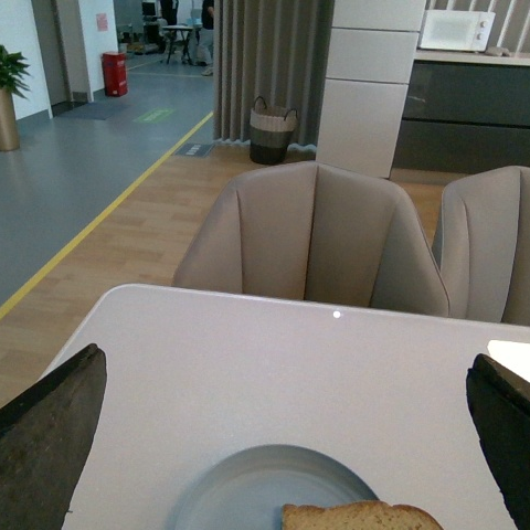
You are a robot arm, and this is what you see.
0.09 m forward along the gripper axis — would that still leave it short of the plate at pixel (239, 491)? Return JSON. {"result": true}
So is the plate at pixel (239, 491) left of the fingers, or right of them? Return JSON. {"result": "left"}
